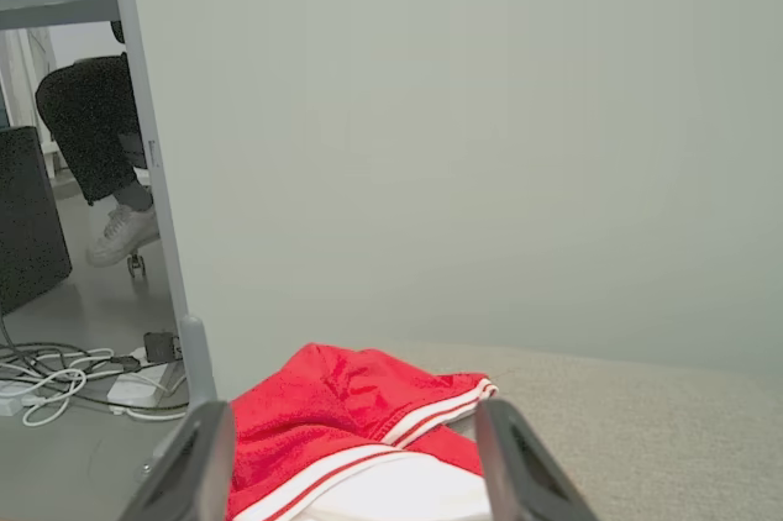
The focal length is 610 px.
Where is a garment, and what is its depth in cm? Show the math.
Location: (88, 89)
Edges: (78, 61), (102, 197)
Size in the image = √((102 − 78)² + (197 − 61)²) = 138 px
Real size ≈ 35.2 cm
Distance = focal length × real size / size in the image = 610 × 35.2 / 138 = 155.6 cm
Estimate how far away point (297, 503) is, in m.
0.31
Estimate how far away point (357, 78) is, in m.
0.73
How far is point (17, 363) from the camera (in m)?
1.40
